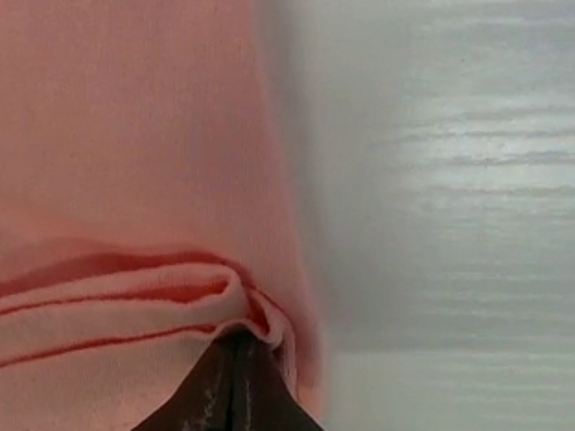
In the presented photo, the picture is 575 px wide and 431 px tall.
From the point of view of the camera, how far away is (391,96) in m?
0.12

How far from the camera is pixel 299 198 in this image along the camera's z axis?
5.23 inches

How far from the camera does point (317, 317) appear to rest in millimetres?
144

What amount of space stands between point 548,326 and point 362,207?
47mm

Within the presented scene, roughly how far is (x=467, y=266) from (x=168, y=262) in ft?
0.19

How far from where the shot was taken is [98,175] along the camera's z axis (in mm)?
129

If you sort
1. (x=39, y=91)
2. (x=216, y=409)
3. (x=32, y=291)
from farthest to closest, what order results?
1. (x=32, y=291)
2. (x=39, y=91)
3. (x=216, y=409)

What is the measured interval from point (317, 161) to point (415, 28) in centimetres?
2.7

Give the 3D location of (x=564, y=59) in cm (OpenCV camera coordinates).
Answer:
(4.5, -2.5, 12.1)

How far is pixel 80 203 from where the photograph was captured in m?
0.13

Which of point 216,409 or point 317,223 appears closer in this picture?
point 216,409

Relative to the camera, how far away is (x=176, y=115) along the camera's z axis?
124 mm

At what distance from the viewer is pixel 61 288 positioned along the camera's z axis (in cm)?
14.2

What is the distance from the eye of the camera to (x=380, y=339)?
0.15m

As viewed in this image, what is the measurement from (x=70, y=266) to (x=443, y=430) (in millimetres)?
86

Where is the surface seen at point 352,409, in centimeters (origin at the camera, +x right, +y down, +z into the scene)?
(1.4, 4.2, 15.5)

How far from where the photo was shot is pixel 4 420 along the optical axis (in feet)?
0.51

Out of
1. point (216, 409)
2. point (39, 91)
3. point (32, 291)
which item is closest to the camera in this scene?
point (216, 409)

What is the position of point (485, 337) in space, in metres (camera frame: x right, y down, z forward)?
(0.040, 0.025, 0.147)

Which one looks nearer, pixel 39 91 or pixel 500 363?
pixel 39 91

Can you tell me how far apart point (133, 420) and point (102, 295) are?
3.1 centimetres
